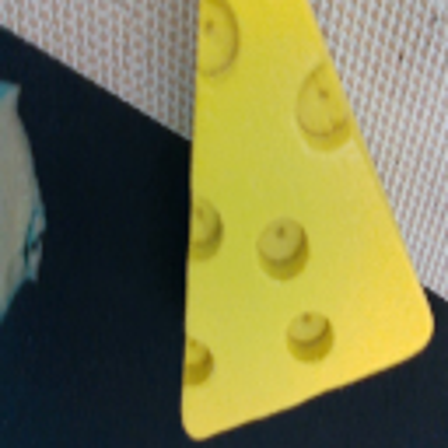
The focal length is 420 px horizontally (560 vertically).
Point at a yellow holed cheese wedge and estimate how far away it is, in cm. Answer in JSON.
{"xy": [306, 288], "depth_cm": 7.7}
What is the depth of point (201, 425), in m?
0.09
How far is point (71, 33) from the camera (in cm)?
8.4
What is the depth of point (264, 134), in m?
0.07
